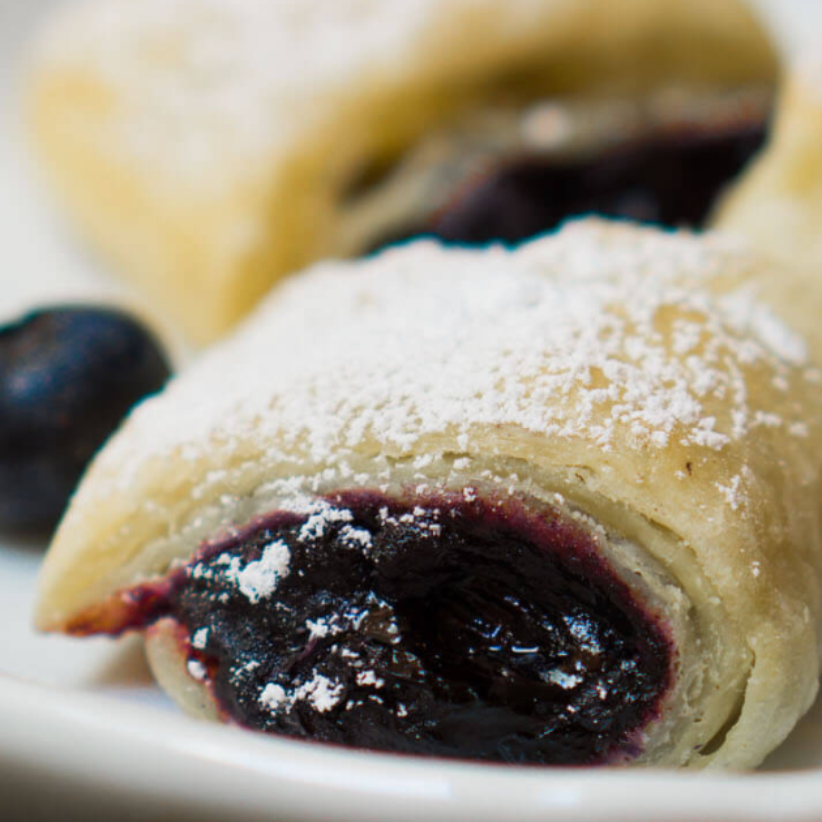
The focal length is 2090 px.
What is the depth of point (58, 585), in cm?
12.6
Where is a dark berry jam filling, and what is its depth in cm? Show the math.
Pixel: (420, 632)
Opposite edges: (125, 594), (669, 664)
Span in pixels = √((669 - 125)² + (664 - 594)²) = 548 px
Real span ≈ 3.1 cm
Distance = focal length · real span / span in pixels = 2090 · 3.1 / 548 = 11.8 cm
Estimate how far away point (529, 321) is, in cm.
12.6
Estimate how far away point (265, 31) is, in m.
0.174
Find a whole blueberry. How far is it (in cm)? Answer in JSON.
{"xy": [37, 409], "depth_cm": 14.2}
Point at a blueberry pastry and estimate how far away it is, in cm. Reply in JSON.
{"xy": [512, 501], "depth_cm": 11.7}
